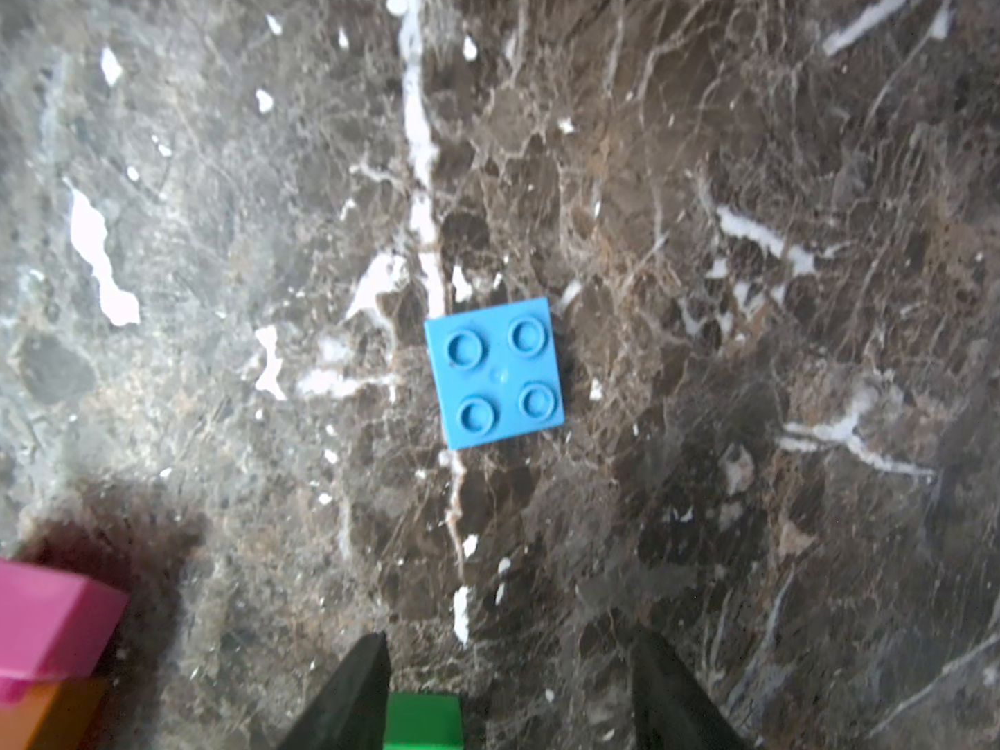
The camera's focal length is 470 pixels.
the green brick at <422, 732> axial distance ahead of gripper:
1.9 centimetres
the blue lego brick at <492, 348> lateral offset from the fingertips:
left 0.4 centimetres
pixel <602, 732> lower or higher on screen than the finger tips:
lower
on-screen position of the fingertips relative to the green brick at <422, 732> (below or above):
above
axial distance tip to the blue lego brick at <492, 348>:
4.8 centimetres
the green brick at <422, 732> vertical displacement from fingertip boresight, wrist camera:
down 5.9 centimetres
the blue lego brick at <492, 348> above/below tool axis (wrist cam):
up 4.4 centimetres
